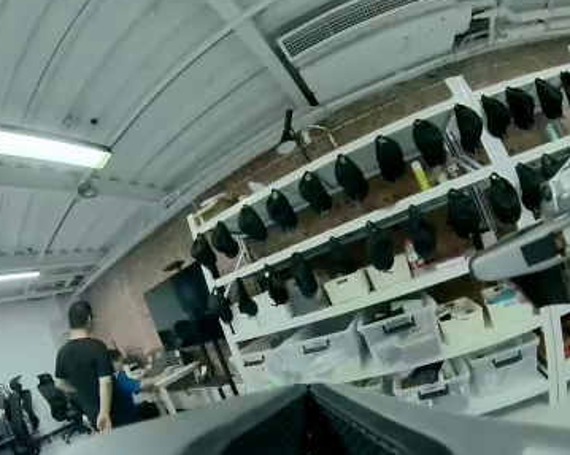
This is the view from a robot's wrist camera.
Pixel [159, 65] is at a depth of 4.6 ft.
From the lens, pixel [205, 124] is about 7.0 ft away.
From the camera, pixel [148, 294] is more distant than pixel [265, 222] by 1.0 ft.
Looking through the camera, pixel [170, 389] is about 8.8 ft away.
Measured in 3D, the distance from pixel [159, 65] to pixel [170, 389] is 11.9 ft.
